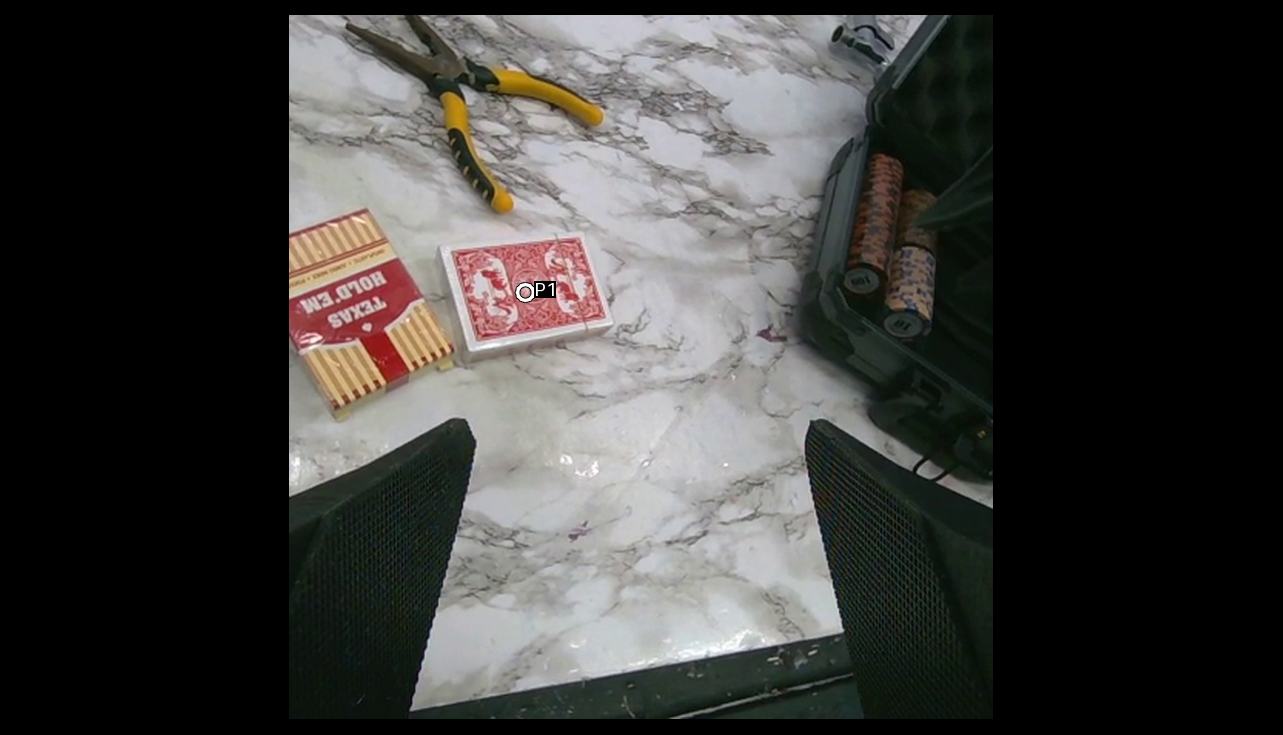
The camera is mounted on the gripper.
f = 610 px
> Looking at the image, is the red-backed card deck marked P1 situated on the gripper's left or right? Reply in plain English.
Left, as far as I can tell.
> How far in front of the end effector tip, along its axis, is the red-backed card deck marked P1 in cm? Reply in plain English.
Something like 17.2 cm.
